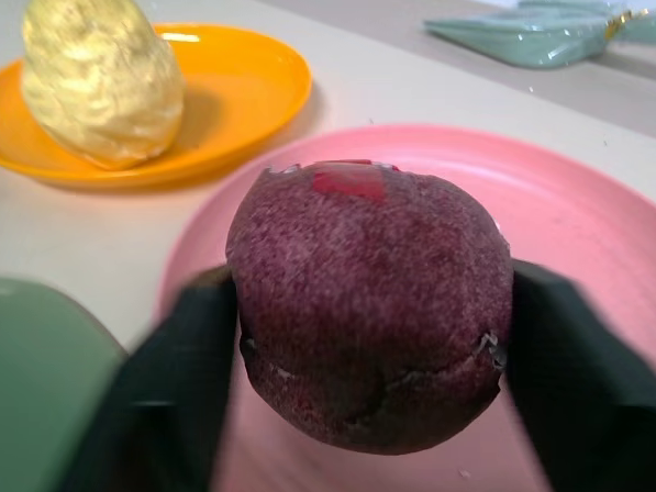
Prompt: Is the separation between point 284,108 and the camera under 11 cm? Answer yes or no.
Response: No

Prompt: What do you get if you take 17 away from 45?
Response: Taking 17 away from 45 leaves 28.

Prompt: How far off is point 402,157 from whoever took this picture (cm)? A rough figure will do. Digits only.
Response: 22

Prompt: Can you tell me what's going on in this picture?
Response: A rounded maroon object is held between dark gripper fingers over a pink plate, with a gold foil-covered item on an orange plate behind it.

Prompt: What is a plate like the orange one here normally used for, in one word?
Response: Serving

Prompt: Depth check: which is nearer the camera, the maroon-pink round toy near 370,302 or point 125,208?
Response: maroon-pink round toy near 370,302

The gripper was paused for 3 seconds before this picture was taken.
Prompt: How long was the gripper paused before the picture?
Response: It was paused for 3 seconds.

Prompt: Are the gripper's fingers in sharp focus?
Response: No, the dark fingers look quite blurry.

